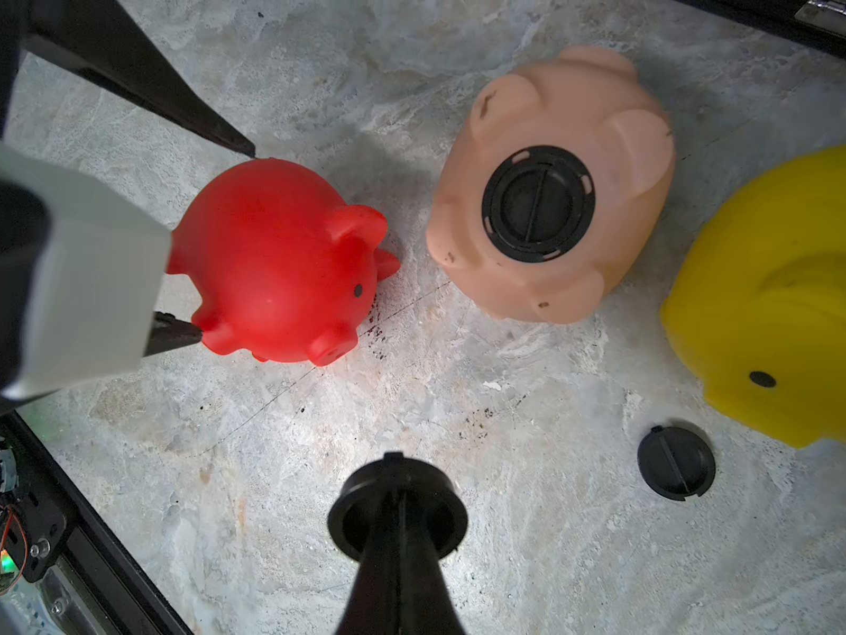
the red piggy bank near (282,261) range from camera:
173 mm
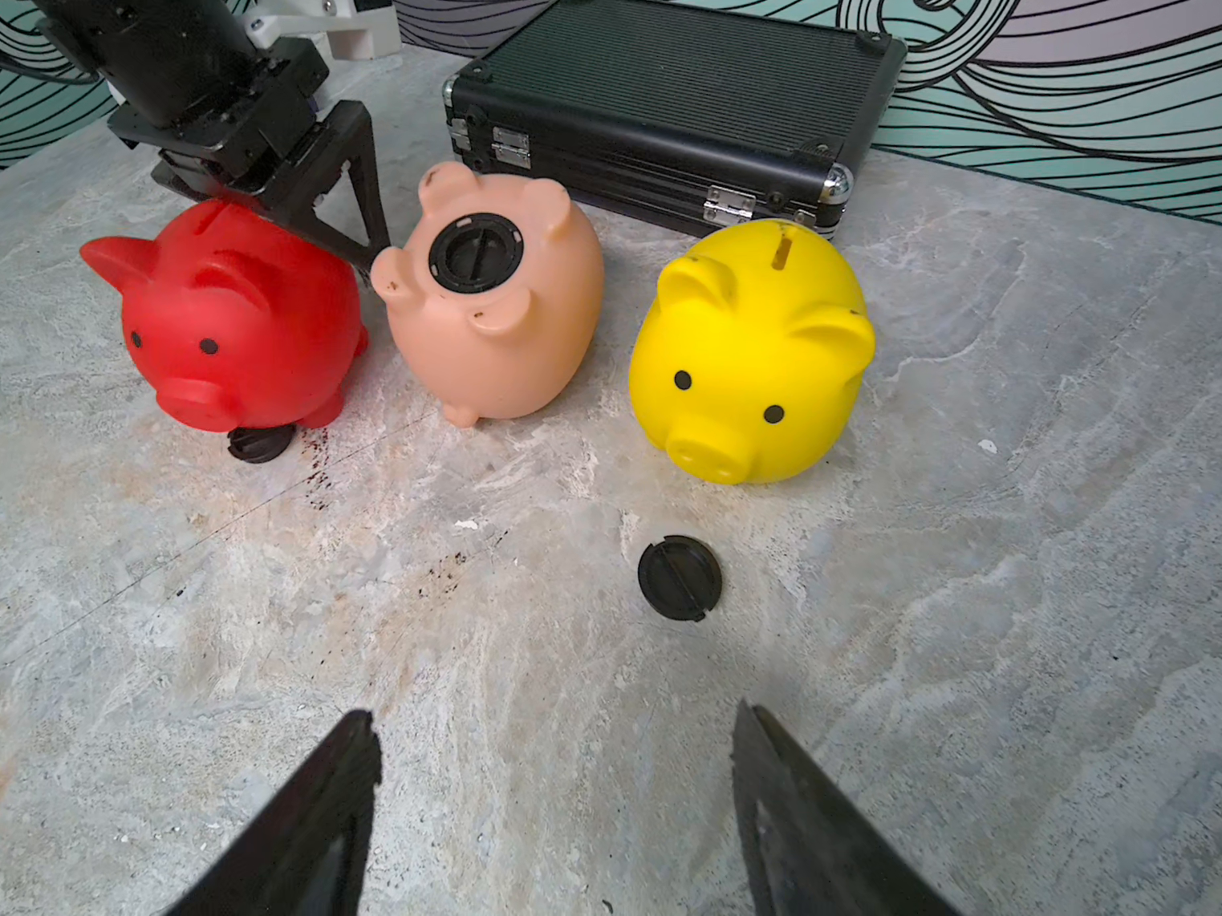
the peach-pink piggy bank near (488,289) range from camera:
238 mm
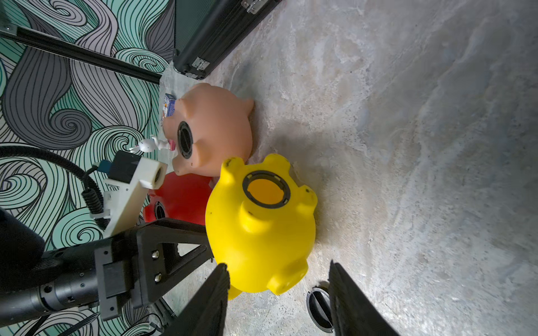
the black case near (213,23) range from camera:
284 mm
